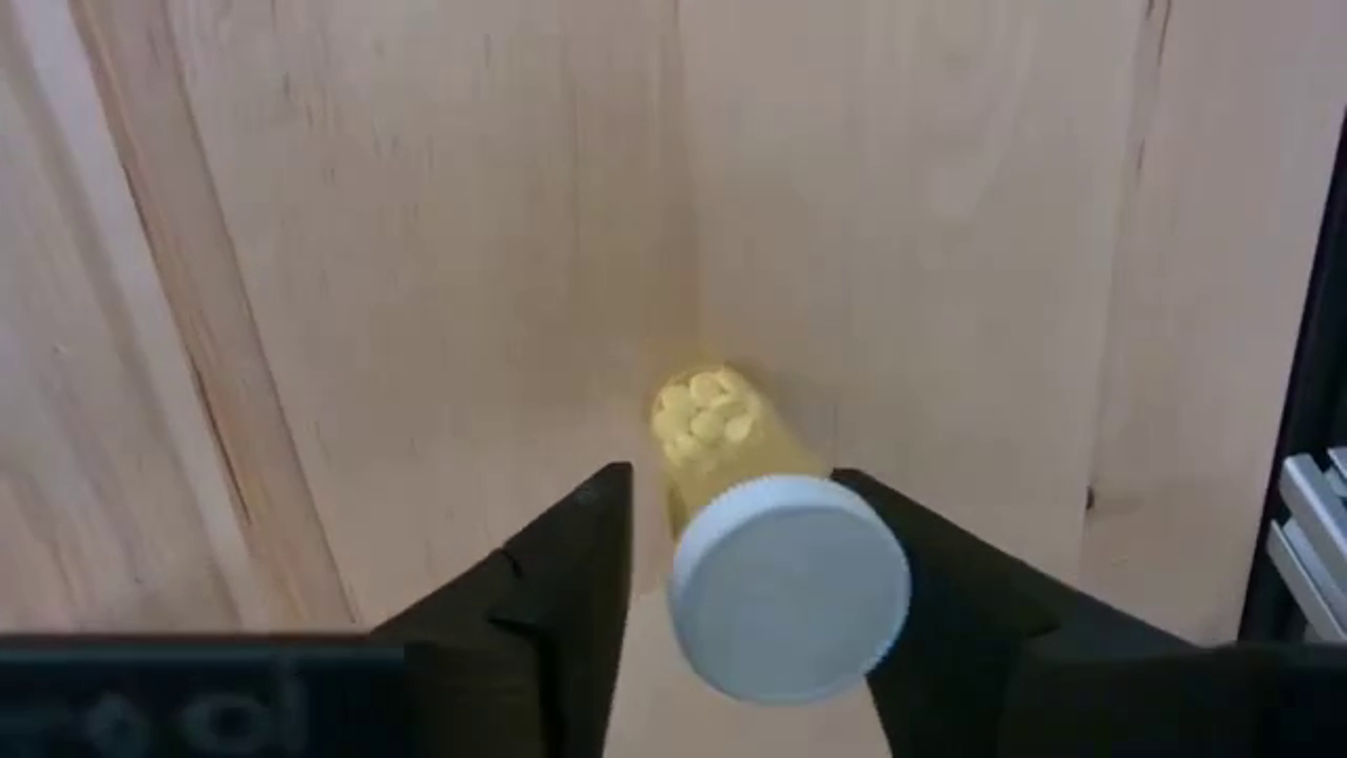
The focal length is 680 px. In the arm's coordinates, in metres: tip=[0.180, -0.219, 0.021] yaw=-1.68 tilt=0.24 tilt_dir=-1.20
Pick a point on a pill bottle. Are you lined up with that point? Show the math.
Pill bottle: pixel (735, 455)
Where the gripper would land: (741, 503)
Error right in the picture ≈ 0.003 m
Error up in the picture ≈ 0.003 m
Picture right, in the arm's axes = (cos(yaw), sin(yaw)) = (cos(-1.68), sin(-1.68)) = (-0.109, -0.994)
Picture up, in the arm's axes = (-sin(yaw), cos(yaw)) = (0.994, -0.109)
Move = error right * picture right + error up * picture up = 0.003 * (-0.109, -0.994) + 0.003 * (0.994, -0.109) = (0.003, -0.003) m
Target = tip + move = (0.180, -0.219) + (0.003, -0.003) = (0.183, -0.222) m
Distance to move = sqrt(0.003^2 + (-0.003)^2) = 0.004 m
Lined up (within 0.02 m)? 0.004 < 0.02, so yes
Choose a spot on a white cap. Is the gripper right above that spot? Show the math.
White cap: pixel (790, 586)
Where the gripper would land: (741, 503)
Error right in the picture ≈ -0.006 m, after correcting for the viewing angle (in raw pixels, the point is right of the landing spot)
Error up in the picture ≈ 0.004 m
Picture right, in the arm's axes = (cos(yaw), sin(yaw)) = (cos(-1.68), sin(-1.68)) = (-0.109, -0.994)
Picture up, in the arm's axes = (-sin(yaw), cos(yaw)) = (0.994, -0.109)
Move = error right * picture right + error up * picture up = -0.006 * (-0.109, -0.994) + 0.004 * (0.994, -0.109) = (0.005, 0.006) m
Target = tip + move = (0.180, -0.219) + (0.005, 0.006) = (0.185, -0.213) m
Distance to move = sqrt(0.005^2 + 0.006^2) = 0.008 m
Lined up (within 0.02 m)? 0.008 < 0.02, so yes
